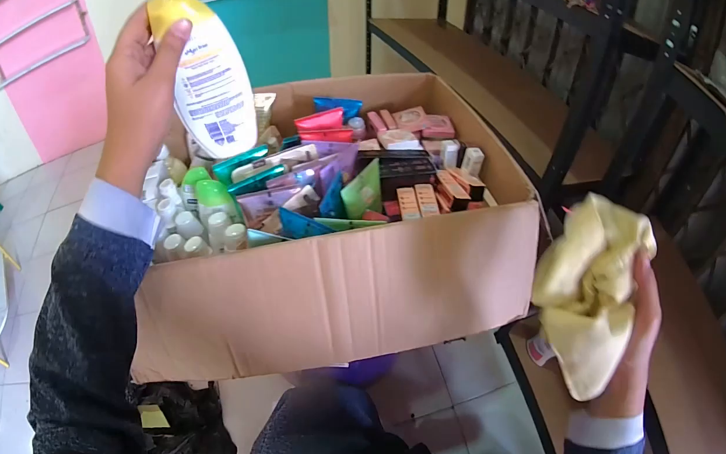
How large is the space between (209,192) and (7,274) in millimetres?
1254

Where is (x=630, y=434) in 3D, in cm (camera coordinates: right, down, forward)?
(25.9, 17.6, 22.1)

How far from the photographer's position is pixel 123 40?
186 millimetres

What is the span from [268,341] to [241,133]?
223mm

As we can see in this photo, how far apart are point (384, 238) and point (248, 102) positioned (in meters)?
0.187

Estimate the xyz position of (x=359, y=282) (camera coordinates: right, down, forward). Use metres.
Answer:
(-0.003, 0.058, 0.374)

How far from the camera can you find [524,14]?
1247mm

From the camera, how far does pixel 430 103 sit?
64.1 cm

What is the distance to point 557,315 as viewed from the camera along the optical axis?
0.254 metres

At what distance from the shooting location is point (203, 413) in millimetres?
762

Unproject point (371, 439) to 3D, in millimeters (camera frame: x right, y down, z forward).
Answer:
(26, 384, 574)

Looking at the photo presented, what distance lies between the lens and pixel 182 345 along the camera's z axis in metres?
0.352

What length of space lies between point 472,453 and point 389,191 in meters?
0.679

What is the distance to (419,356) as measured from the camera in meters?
0.931

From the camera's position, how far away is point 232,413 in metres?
0.779

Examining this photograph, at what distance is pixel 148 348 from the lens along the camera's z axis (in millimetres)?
350

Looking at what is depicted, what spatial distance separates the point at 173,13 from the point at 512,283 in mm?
450
